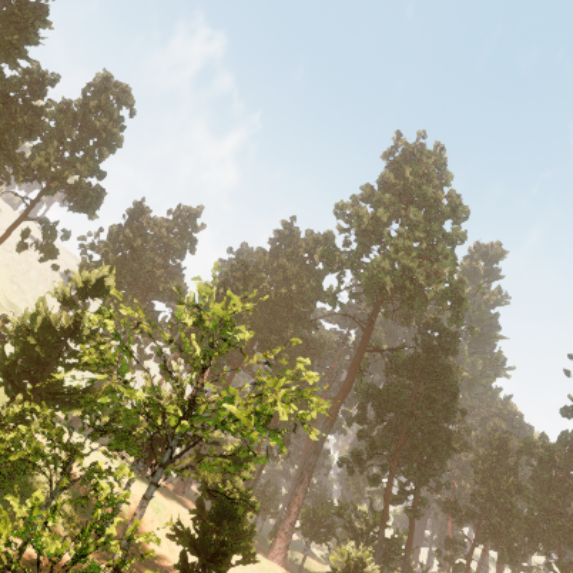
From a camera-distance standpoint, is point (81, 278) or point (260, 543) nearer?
point (81, 278)

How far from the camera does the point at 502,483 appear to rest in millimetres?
54419

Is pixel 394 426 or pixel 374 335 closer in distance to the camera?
pixel 394 426

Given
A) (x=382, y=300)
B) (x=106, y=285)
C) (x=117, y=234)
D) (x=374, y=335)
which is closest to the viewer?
(x=106, y=285)

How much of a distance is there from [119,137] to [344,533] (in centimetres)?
6108

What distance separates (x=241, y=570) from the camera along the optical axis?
39170mm

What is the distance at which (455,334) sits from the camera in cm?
5459

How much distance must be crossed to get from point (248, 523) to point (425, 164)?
47.4 m

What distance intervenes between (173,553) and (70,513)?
1020 cm

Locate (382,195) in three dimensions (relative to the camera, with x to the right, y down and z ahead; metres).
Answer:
(11.65, -11.39, 55.72)

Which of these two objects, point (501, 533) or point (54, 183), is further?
point (501, 533)

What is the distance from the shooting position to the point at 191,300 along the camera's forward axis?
20.5 metres

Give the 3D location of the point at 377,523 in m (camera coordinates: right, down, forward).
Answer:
(9.16, 24.10, 50.17)

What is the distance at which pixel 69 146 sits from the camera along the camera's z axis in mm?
41246

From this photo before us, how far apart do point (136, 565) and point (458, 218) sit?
49.2 meters

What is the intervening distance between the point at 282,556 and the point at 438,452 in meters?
17.8

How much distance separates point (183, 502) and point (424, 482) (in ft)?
84.3

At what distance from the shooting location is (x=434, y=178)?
59160 mm

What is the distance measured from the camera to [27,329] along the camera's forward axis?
24.3m

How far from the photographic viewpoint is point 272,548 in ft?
148

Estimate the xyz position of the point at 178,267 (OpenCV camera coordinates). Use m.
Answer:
(-14.50, -2.89, 60.22)

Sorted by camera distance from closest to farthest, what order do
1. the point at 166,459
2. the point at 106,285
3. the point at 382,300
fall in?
1. the point at 166,459
2. the point at 106,285
3. the point at 382,300

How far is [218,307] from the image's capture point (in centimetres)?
2123
